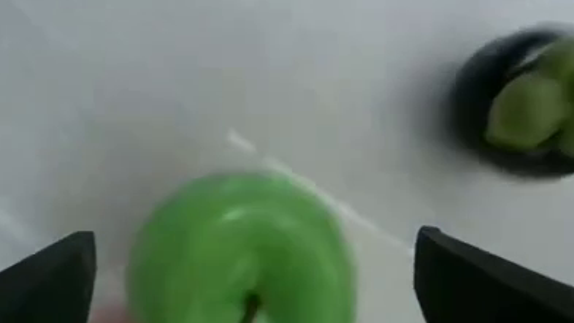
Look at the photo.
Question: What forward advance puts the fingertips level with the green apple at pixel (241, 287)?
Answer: ~26 mm

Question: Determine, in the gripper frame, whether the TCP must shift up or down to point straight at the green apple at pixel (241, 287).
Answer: Down

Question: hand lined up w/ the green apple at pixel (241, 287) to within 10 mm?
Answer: No

